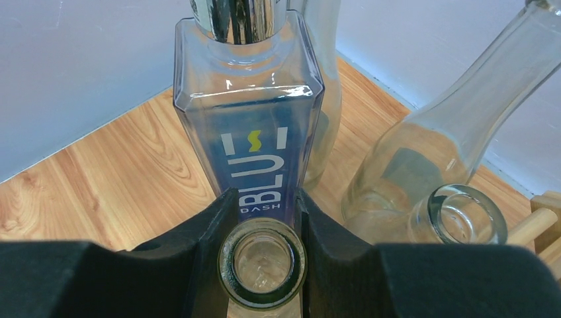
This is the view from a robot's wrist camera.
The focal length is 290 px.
(1) Report the depth value at the blue bottle at <247, 118>. I need it in centimetres.
Solution: Approximately 11.7 cm.
(2) How far from the surface at <171, 246> is the blue bottle at <247, 118> (centimetres)?
Solution: Approximately 6.1 cm.
(3) Need depth of the surface at <86, 47> from the camera. I need it in centimetres.
Solution: Approximately 38.5 cm.
(4) Is the surface at <171, 246> or the surface at <545, 75> the nearer one?
Solution: The surface at <171, 246>.
